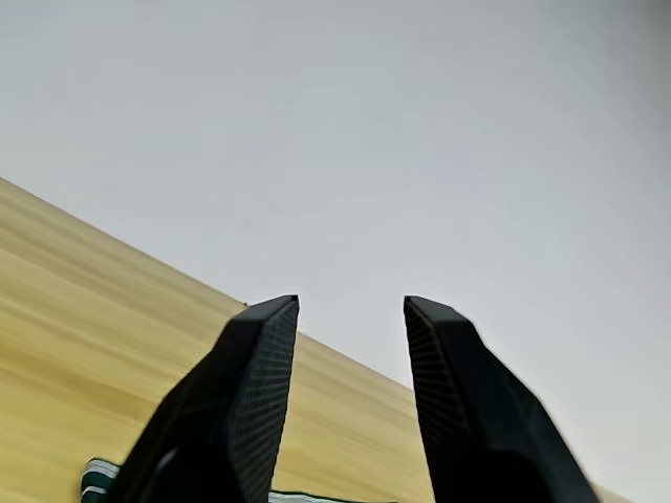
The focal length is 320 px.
1. The spot at x=352, y=468 to the spot at x=131, y=238, how far in centimeters? Round it.
49 centimeters
2. From where this photo was taken, how far away is the spot at x=448, y=352 in centimeters? Round it.
6 centimeters
3. At what distance from the camera does the spot at x=168, y=227 appear in centimeters? Round it.
54 centimeters
4. Which one's nearer, the spot at x=329, y=149 or the spot at x=470, y=346?
the spot at x=470, y=346
5. Between the spot at x=255, y=209 and the spot at x=352, y=468, which is at greater depth?
the spot at x=255, y=209
6. What's the depth to the spot at x=131, y=238 in centimeters? Round it.
53 centimeters
